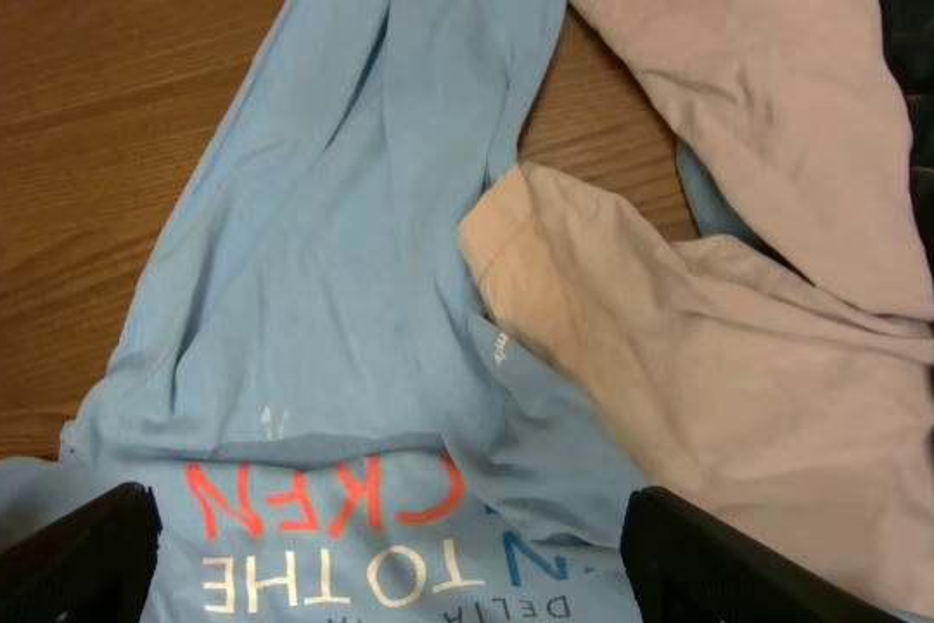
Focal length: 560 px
Which half of the frame is the better place to drop a tool that must not touch the part of the blue fabric at [312, 360], right or left?
a) left
b) right
b)

A hand reaching in from which edge of the photo is less likely to knock the blue fabric at [312, 360], right or left?
a) right
b) left
a)

